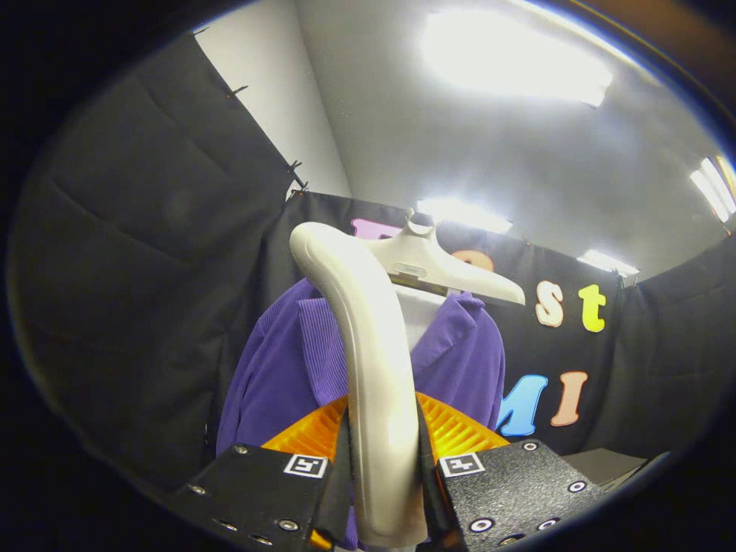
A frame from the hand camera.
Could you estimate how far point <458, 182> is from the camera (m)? 2.626m or so.
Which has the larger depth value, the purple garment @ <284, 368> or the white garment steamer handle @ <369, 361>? The purple garment, it's more distant.
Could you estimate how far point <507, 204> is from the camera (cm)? It's 260.2cm away.
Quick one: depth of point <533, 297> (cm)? 89.3cm.
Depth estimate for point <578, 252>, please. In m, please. The camera is 2.675m from point <578, 252>.
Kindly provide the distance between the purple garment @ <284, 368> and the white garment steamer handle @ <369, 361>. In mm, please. About 203mm.
